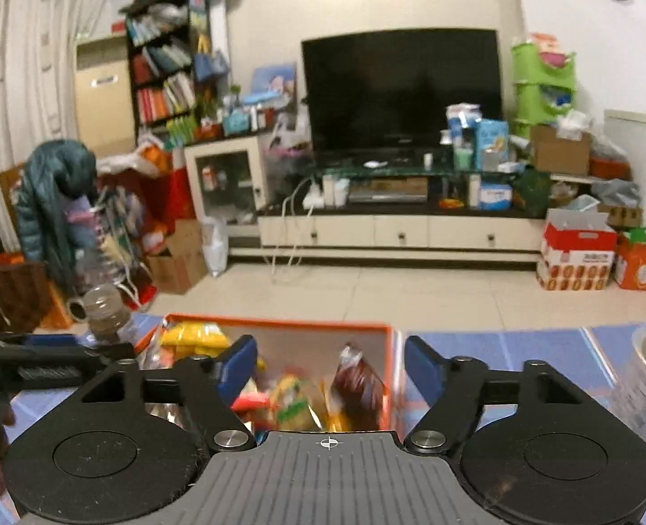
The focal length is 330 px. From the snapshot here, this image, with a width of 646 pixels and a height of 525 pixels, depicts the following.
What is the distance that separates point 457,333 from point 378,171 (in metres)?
1.11

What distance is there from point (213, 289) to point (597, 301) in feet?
5.77

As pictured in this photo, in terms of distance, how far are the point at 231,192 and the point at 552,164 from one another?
1.66m

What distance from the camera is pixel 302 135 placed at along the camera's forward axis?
5.523 ft

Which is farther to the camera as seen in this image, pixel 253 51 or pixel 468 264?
pixel 253 51

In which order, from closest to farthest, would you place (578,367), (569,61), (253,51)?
(578,367) → (569,61) → (253,51)

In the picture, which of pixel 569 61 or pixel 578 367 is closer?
pixel 578 367

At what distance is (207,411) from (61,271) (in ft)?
5.18

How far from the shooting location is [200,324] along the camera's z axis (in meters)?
0.35

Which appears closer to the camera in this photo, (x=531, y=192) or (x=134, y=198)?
(x=531, y=192)

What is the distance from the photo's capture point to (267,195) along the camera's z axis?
65.98 inches

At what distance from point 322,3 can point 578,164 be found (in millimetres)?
1709

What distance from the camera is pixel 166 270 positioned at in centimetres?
146.5

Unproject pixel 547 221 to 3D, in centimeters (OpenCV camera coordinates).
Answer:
(94.5, -17.6, 117.7)

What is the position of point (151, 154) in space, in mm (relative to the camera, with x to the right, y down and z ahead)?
(-926, -578, 1569)

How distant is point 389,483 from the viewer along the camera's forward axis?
0.05m

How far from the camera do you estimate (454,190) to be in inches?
56.79

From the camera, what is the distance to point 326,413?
0.868 feet

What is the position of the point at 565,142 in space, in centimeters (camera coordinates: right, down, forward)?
(109.1, -54.6, 114.7)

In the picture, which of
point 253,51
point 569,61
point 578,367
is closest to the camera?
point 578,367

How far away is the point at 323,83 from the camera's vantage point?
1.55m

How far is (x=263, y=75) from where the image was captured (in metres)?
1.89

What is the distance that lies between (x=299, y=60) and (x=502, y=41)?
4.110 ft
